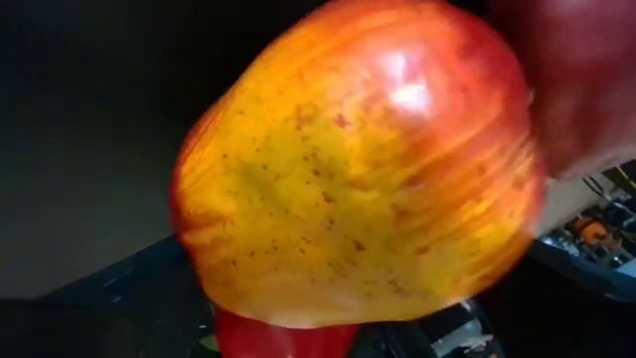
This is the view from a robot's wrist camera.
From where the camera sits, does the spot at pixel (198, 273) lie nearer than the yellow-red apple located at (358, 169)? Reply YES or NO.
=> NO
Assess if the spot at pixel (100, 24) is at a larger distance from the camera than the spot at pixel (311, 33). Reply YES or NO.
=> YES
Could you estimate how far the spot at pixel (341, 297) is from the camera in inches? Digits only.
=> 2.9
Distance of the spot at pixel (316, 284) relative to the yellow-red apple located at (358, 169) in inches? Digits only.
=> 1.2
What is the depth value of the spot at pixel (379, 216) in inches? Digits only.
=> 2.4
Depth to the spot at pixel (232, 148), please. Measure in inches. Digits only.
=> 2.6
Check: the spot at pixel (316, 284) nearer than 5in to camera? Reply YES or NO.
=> YES
